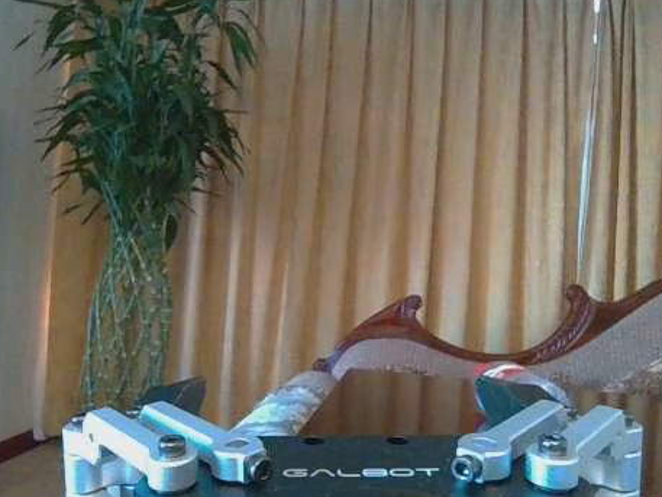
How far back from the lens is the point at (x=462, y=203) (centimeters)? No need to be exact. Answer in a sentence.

From the lens, the point at (x=462, y=203) is about 256 centimeters away.

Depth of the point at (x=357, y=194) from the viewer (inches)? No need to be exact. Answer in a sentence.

Relative to the camera, the point at (x=357, y=194) sits at a depth of 103 inches.

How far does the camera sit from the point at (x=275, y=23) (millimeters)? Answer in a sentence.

From where the picture was taken, the point at (x=275, y=23) is about 2716 millimeters away.

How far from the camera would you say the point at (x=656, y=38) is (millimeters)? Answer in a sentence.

The point at (x=656, y=38) sits 2522 millimeters from the camera.

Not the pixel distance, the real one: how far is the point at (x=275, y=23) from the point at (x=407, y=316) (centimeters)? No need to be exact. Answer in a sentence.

The segment joining the point at (x=275, y=23) and the point at (x=407, y=316) has a length of 157 centimeters.

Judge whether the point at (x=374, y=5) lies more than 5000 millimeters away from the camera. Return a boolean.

false

